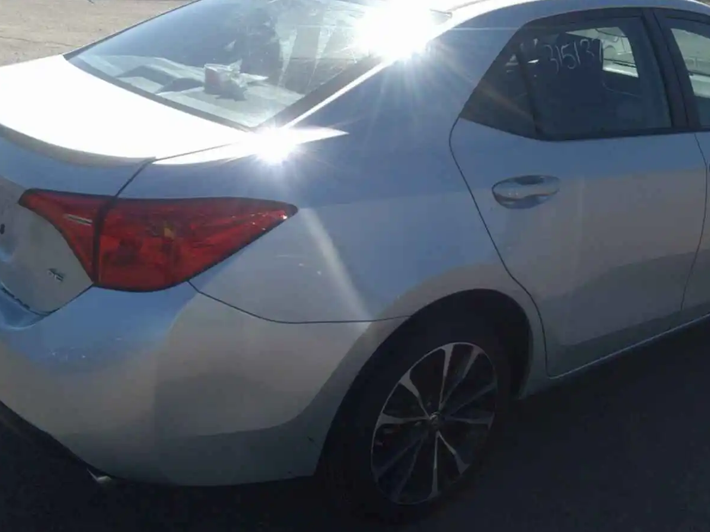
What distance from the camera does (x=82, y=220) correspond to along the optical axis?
2354 mm

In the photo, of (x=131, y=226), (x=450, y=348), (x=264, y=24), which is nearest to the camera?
(x=131, y=226)

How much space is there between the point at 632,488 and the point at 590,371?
47 centimetres

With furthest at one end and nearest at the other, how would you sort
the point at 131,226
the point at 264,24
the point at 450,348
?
1. the point at 264,24
2. the point at 450,348
3. the point at 131,226

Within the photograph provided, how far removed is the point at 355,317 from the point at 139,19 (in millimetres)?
12086

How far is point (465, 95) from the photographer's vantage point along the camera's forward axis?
281 cm

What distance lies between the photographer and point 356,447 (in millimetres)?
2668

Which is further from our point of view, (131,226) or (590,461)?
(590,461)

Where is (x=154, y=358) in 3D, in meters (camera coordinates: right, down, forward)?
(-0.49, 0.23, 2.28)

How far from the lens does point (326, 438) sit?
104 inches

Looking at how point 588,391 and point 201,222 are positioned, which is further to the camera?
point 588,391

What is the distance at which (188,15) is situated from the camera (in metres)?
3.62

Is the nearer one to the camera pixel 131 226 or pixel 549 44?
pixel 131 226

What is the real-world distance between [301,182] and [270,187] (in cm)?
9

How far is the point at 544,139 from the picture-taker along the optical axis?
117 inches

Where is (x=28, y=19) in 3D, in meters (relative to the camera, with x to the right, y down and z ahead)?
(-4.45, -3.38, 12.49)

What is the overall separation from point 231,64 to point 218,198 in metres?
0.95

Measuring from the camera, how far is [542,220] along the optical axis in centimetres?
289

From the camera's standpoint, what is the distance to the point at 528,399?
3.79 metres

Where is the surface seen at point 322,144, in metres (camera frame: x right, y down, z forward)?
(-0.09, -0.34, 2.50)

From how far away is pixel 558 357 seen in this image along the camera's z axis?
126 inches

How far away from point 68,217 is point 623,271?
1.94 metres

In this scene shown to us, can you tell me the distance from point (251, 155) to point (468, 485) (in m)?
1.42
